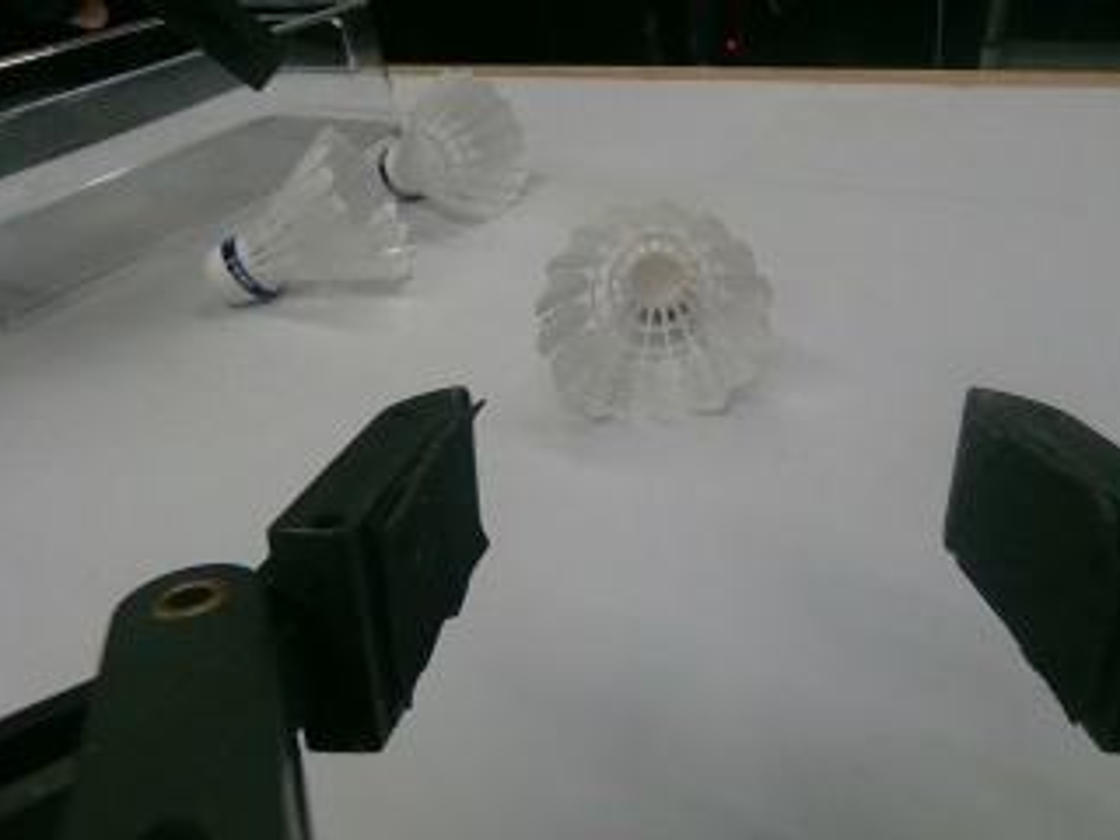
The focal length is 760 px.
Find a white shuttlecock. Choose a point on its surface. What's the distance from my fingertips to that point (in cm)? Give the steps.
Where the fingertips would meet: at (712, 478), depth ~ 11.2 cm
White shuttlecock: at (656, 299), depth ~ 22.2 cm
Ahead = object depth - fingertip depth = 22.2 - 11.2 = 11.0 cm
Right of the fingertips ~ -0.8 cm
Down from the fingertips ~ -4.4 cm
Distance = sqrt(ahead**2 + right**2 + down**2) = sqrt(11.0**2 + (-0.8)**2 + (-4.4)**2) = 11.9 cm
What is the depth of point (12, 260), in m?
0.356
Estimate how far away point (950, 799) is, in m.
0.129
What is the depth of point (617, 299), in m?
0.217
